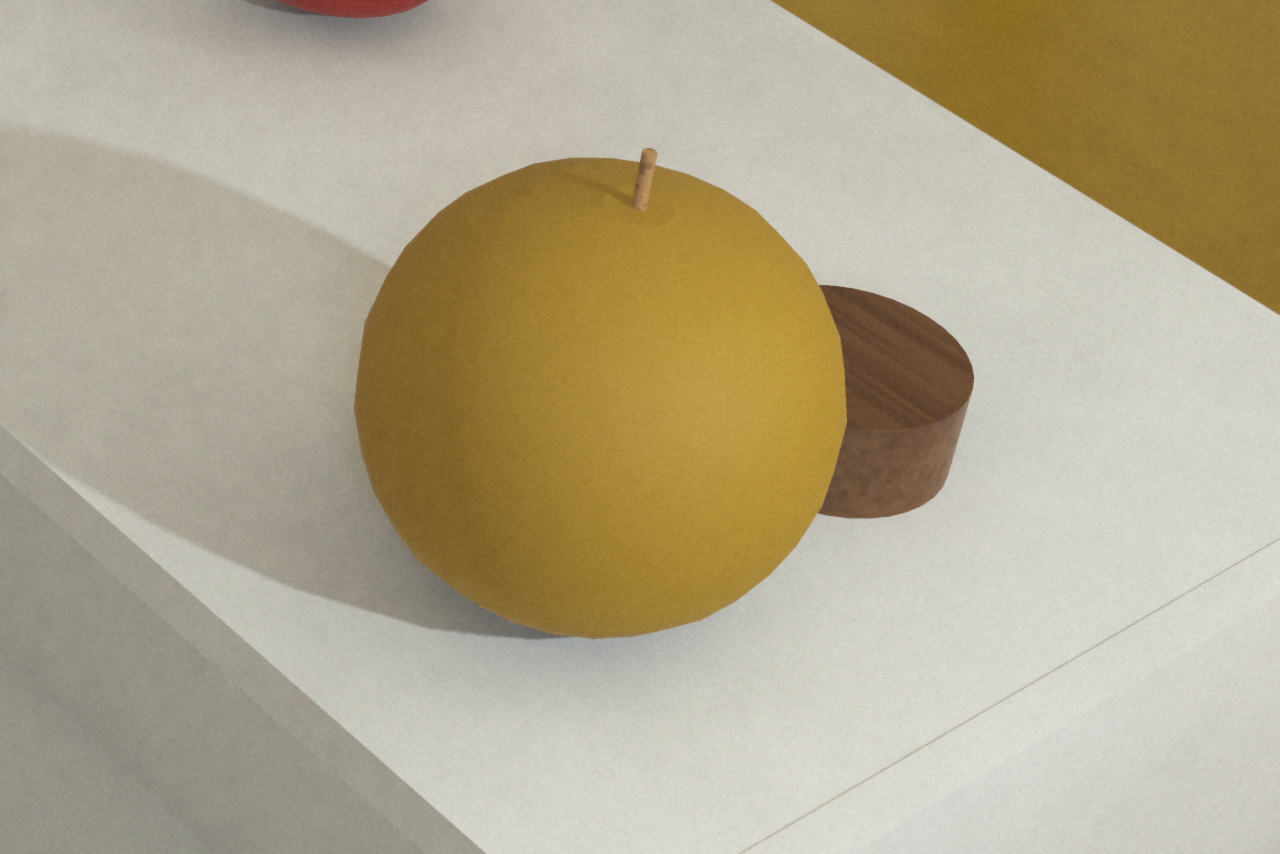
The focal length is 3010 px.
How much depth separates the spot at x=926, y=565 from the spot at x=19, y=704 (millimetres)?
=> 161
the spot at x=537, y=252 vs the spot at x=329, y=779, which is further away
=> spot at x=329, y=779
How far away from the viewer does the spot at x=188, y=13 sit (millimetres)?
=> 665
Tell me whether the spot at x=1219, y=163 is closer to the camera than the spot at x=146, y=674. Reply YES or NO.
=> NO
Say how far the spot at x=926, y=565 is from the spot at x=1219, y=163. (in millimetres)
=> 2261
